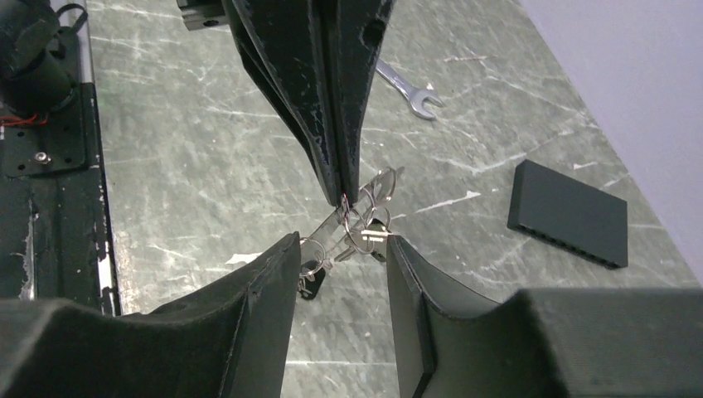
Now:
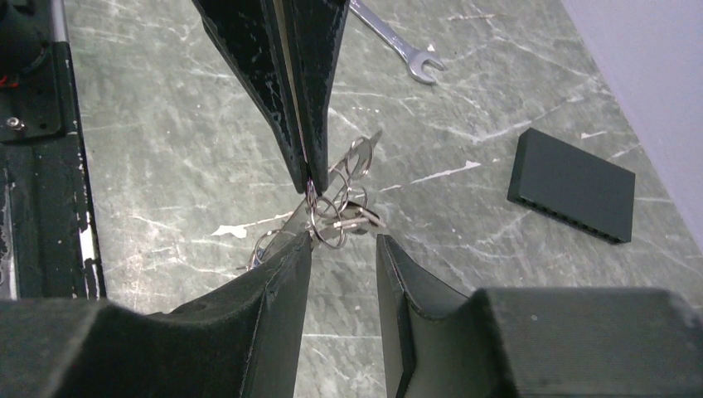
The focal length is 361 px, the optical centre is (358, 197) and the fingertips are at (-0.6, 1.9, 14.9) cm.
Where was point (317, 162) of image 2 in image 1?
[351, 178]
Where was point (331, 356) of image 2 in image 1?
[342, 383]
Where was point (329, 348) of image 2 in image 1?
[341, 375]
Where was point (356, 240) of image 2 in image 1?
[365, 268]
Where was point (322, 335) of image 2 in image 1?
[334, 362]
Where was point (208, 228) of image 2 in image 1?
[222, 257]
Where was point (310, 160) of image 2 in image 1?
[344, 176]
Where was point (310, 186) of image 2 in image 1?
[343, 198]
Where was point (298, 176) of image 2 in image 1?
[333, 190]
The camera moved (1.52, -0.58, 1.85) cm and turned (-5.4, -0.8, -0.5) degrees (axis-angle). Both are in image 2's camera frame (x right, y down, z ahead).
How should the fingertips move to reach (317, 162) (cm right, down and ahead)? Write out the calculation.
In image 1: (351, 178)
Lens distortion: small
Corrected for the turn = (351, 178) rotated by (5.4, 0.8, 0.5) degrees = (356, 144)
Shift in x = 356 - 317 = 39 px
Pixels from centre = 356 - 358 = -2 px
Depth = (focal length · move right - pixels from centre · move ahead) / shift = (361 · 1.52 - (-2) · 1.85) / 39 = (548.72 - (-3.7)) / 39 = 552.42 / 39 = 14.2 cm
Right of the camera = (x - centre x) · depth / focal length = (317 - 358) · 14.2 / 361 = -1.6 cm
Down from the camera = (y - centre y) · depth / focal length = (162 - 197) · 14.2 / 361 = -1.4 cm
Offset = (right, down, depth) - fingertips = (-1.6, -1.4, 14.2) - (-0.6, 1.9, 14.9) = (-1.0, -3.3, -0.7) cm
If I closed now, would that point be between the fingertips? no
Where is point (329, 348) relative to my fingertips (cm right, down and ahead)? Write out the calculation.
In image 1: (341, 375)
Lens distortion: small
Corrected for the turn = (341, 375) rotated by (5.4, 0.8, 0.5) degrees = (345, 334)
Shift in x = 345 - 329 = 16 px
Pixels from centre = 345 - 358 = -13 px
Depth = (focal length · move right - pixels from centre · move ahead) / shift = (361 · 1.52 - (-13) · 1.85) / 16 = (548.72 - (-24.05)) / 16 = 572.77 / 16 = 35.8 cm
Right of the camera = (x - centre x) · depth / focal length = (329 - 358) · 35.8 / 361 = -2.9 cm
Down from the camera = (y - centre y) · depth / focal length = (348 - 197) · 35.8 / 361 = 15.0 cm
Offset = (right, down, depth) - fingertips = (-2.9, 15.0, 35.8) - (-0.6, 1.9, 14.9) = (-2.3, 13.1, 20.9) cm
If I closed now, would that point be between the fingertips? no
